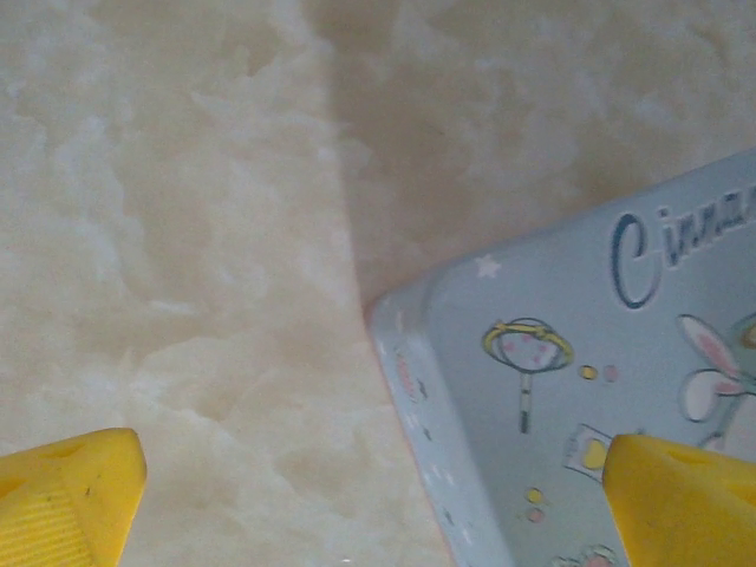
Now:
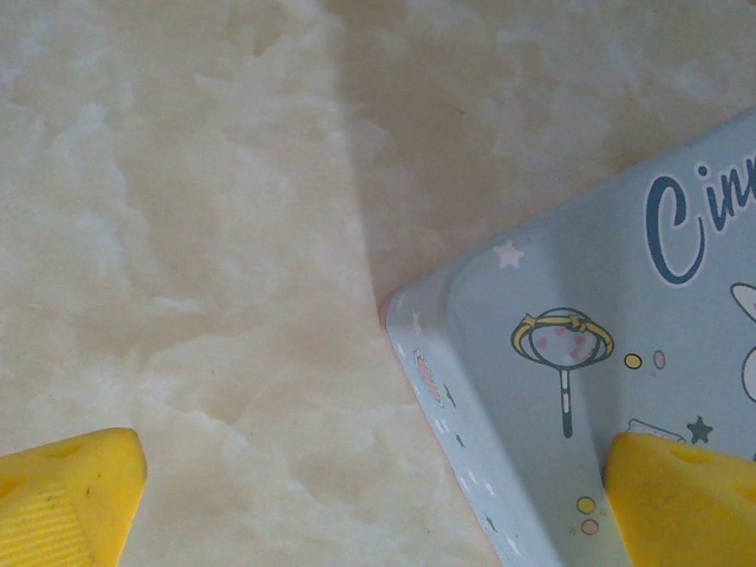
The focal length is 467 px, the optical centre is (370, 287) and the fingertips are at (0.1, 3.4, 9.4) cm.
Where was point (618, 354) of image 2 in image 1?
[575, 365]
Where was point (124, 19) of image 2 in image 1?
[126, 38]
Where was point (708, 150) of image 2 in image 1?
[670, 195]
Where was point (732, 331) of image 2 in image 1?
[676, 355]
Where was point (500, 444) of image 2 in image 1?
[464, 437]
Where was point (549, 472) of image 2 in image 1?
[505, 465]
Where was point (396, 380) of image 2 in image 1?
[375, 381]
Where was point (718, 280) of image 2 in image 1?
[668, 309]
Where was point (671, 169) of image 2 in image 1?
[637, 208]
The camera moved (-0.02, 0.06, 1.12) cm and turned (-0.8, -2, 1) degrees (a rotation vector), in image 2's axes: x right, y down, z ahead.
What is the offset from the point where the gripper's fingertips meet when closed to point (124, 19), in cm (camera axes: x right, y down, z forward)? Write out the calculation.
In image 1: (126, 38)
Lens distortion: small, but the shift is too small to rely on once the turn is undone
Estimated depth ≈ 15.8 cm
Right of the camera ≈ -8.4 cm
Down from the camera ≈ -9.2 cm
From the fingertips = (right, down, depth) − fingertips = (-8.4, -9.2, 15.8) − (0.1, 3.4, 9.4) = (-8.5, -12.6, 6.4) cm
Between the fingers? no
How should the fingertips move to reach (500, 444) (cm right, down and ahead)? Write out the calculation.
In image 1: (464, 437)
Lens distortion: small
Without the rotation = (464, 437) rotated by (0.8, 2, -1) degrees = (483, 429)
Shift in x = 483 − 500 = -17 px
Pixels from centre = 483 − 370 = 113 px
Depth = (focal length × move right − pixels from centre × move ahead) ÷ shift = (467 × (-0.02) − 113 × 1.12) ÷ (-17) = (-9.34 − 126.56) ÷ (-17) = -135.9 ÷ (-17) = 8.0 cm
Right of the camera = (x − centre x) × depth ÷ focal length = (500 − 370) × 8.0 ÷ 467 = 2.2 cm
Down from the camera = (y − centre y) × depth ÷ focal length = (444 − 287) × 8.0 ÷ 467 = 2.7 cm
From the fingertips = (right, down, depth) − fingertips = (2.2, 2.7, 8.0) − (0.1, 3.4, 9.4) = (2.1, -0.7, -1.4) cm
Between the fingers? maybe
